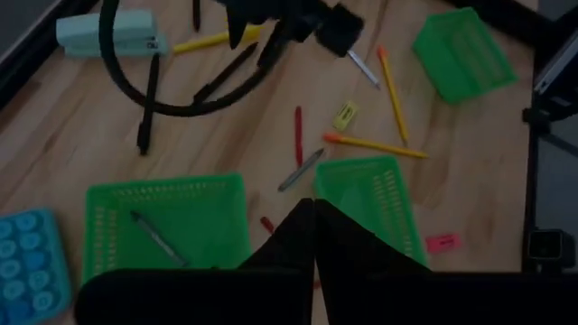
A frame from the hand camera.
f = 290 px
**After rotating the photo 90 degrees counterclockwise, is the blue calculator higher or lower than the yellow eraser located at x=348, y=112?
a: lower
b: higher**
a: lower

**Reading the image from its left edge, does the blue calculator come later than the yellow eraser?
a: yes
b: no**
b: no

